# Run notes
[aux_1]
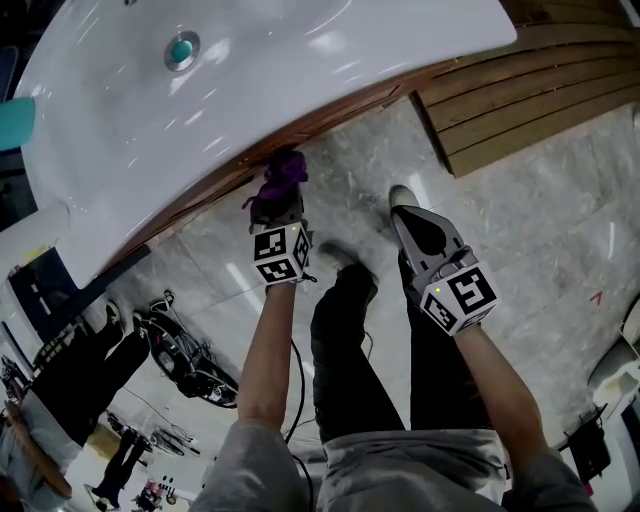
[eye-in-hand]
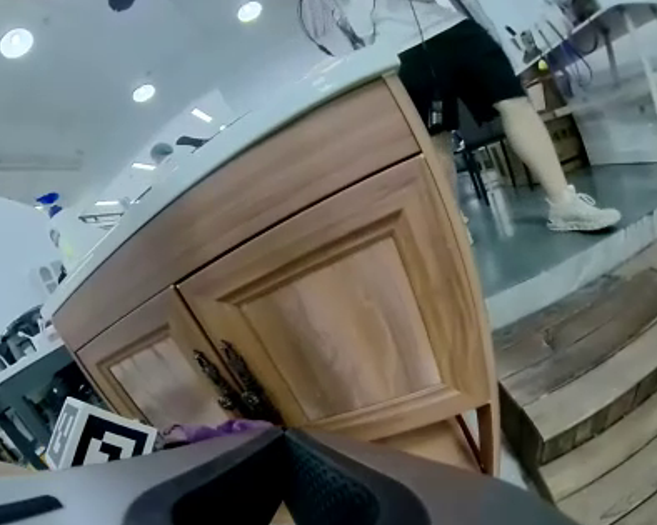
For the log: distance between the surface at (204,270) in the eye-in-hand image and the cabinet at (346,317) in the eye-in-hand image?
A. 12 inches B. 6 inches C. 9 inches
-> B
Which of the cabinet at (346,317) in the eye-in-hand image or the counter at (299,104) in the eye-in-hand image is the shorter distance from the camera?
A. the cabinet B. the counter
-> B
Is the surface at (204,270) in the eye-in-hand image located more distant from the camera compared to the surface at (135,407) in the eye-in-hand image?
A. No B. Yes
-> A
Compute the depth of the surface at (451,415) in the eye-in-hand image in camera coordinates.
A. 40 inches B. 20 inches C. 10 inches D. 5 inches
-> C
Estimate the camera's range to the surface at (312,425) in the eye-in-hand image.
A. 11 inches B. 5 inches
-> A
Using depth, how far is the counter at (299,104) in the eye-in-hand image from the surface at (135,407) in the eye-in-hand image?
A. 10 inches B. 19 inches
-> B
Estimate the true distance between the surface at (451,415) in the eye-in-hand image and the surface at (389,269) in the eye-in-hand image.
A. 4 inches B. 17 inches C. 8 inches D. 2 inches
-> C
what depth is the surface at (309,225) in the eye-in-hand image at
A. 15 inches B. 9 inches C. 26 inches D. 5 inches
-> B
